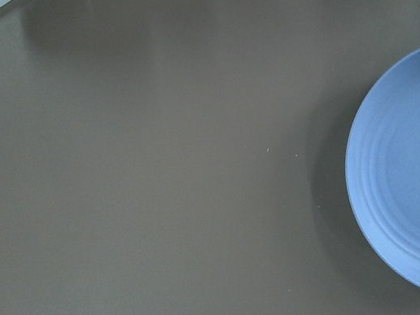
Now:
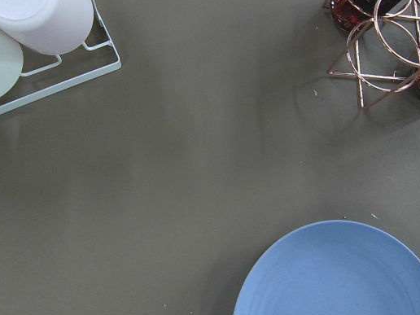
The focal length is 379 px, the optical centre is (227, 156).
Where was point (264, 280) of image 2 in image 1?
[376, 115]
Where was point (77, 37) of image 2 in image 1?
out of view
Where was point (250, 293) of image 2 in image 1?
[361, 129]
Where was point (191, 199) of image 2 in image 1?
[285, 35]
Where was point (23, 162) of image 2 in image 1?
[101, 13]
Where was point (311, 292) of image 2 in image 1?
out of view
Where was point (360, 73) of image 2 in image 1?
out of view
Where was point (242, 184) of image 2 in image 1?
[342, 13]
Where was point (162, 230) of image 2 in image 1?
[256, 72]
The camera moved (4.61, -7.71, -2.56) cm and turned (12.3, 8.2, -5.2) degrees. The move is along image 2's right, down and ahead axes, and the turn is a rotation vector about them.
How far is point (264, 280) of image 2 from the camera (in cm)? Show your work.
In image 1: (376, 115)
Lens distortion: small
Without the rotation = (376, 115) rotated by (-12.3, -8.2, 5.2) degrees = (316, 207)
Parallax in y = 207 − 280 = -73 px
Pixels from centre = 207 − 156 = 51 px
Depth = (focal length × move down − pixels from centre × move ahead) ÷ parallax = (379 × (-7.71) − 51 × (-2.56)) ÷ (-73) = (-2922.09 − (-130.56)) ÷ (-73) = -2791.53 ÷ (-73) = 38.2 cm
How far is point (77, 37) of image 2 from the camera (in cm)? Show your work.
In image 1: out of view, so can't triangulate
Estimated depth ≈ 32.8 cm
